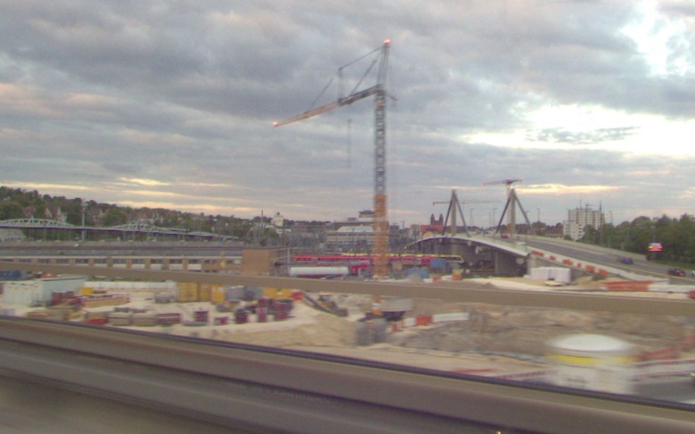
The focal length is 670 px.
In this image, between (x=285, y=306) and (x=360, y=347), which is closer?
(x=360, y=347)

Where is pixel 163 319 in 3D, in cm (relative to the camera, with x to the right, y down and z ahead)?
(-1788, 965, 6640)

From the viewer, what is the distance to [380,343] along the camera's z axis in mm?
63485

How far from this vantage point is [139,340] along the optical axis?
202 feet

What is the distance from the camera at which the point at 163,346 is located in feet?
197

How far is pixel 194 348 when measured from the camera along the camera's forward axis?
2350 inches

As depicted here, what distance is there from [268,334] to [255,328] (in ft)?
4.53

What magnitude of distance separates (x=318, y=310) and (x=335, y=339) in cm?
1520

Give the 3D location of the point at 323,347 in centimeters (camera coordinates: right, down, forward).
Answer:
(-213, 1142, 6057)

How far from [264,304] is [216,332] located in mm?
6237

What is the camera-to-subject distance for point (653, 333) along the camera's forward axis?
254ft

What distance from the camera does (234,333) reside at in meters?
61.9

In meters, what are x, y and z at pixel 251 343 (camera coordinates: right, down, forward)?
(-8.69, 11.12, 61.48)

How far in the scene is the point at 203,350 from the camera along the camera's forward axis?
58.9 meters

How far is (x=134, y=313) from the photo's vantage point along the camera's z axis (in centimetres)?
6525

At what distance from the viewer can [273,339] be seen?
62505 millimetres

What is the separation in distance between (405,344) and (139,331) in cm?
2444

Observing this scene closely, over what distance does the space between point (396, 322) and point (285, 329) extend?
1975 cm

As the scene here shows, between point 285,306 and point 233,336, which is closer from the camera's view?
point 233,336

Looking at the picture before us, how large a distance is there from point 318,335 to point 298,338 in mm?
2183
